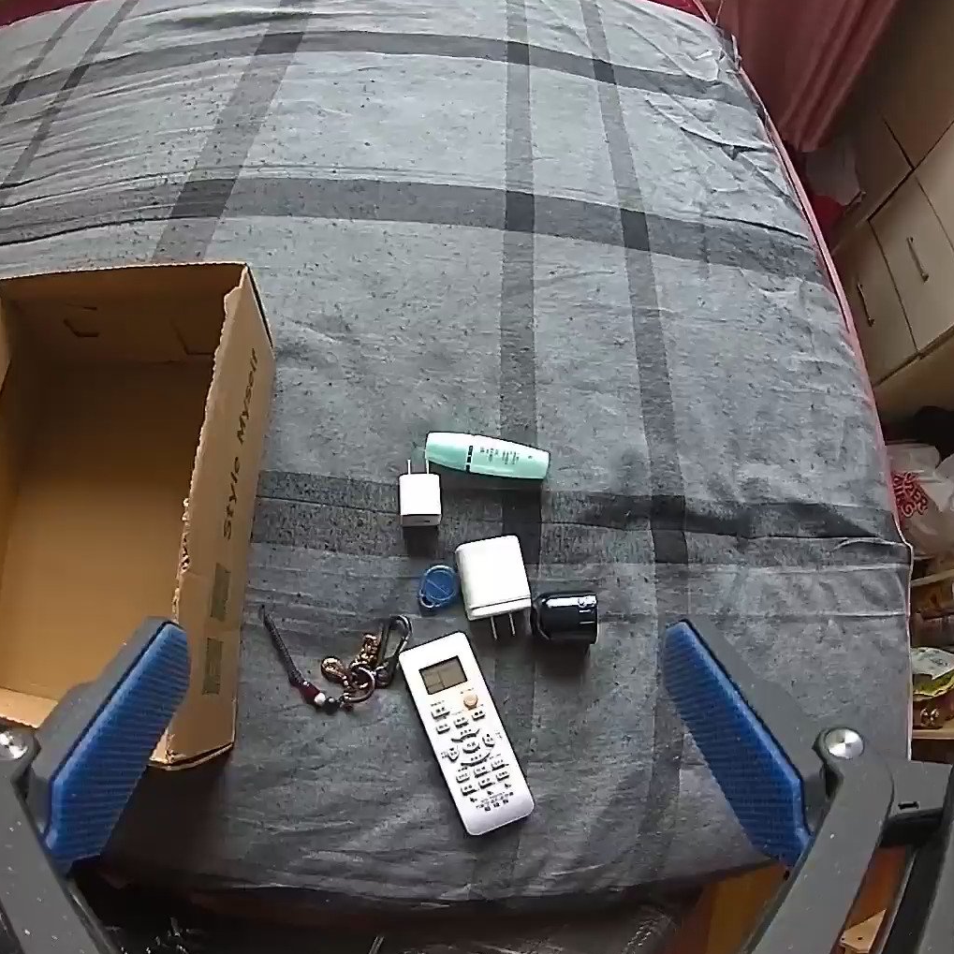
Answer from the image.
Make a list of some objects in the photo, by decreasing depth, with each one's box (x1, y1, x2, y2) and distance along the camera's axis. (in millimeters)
white cabinet: [836, 224, 915, 383]; 970 mm
mint green tube: [425, 433, 550, 480]; 410 mm
white power adapter: [399, 463, 442, 527]; 395 mm
white power adapter: [455, 536, 532, 638]; 377 mm
keychain: [260, 606, 411, 713]; 371 mm
black cylindrical object: [531, 591, 598, 647]; 362 mm
white remote control: [399, 632, 534, 835]; 336 mm

